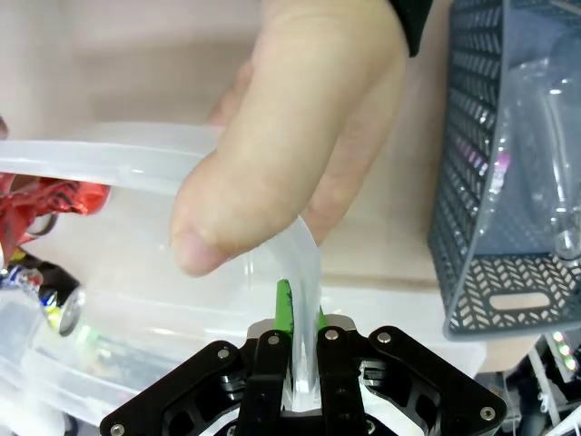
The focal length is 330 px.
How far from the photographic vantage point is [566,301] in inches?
10.71

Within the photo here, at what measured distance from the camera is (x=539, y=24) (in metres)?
0.21

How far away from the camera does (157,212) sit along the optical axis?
34.1 centimetres

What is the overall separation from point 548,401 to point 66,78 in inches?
77.50

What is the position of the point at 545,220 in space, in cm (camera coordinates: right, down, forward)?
(30.8, -0.5, 31.5)

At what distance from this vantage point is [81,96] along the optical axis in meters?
0.30

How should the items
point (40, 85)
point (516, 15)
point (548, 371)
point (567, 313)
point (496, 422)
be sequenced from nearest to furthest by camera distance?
point (496, 422) < point (516, 15) < point (567, 313) < point (40, 85) < point (548, 371)

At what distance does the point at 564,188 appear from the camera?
0.950 feet

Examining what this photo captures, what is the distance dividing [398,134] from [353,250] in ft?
0.47

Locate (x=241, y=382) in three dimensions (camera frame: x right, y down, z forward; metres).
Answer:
(-0.016, 0.052, 0.100)

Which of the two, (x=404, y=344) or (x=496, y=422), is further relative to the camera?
(x=404, y=344)

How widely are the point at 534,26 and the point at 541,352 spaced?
7.182 feet

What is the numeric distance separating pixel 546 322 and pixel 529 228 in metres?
0.12

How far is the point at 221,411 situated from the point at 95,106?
34.3 cm

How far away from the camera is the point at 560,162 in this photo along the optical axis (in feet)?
0.91

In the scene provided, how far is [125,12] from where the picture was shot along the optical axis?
24.9cm

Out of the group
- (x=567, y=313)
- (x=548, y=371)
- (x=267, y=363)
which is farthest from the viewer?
(x=548, y=371)

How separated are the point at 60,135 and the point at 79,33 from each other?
0.13m

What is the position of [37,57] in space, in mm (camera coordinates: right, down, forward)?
(-304, -201, 273)

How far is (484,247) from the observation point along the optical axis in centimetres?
34.7

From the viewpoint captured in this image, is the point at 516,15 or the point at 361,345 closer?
the point at 361,345

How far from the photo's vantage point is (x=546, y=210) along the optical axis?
30.8cm
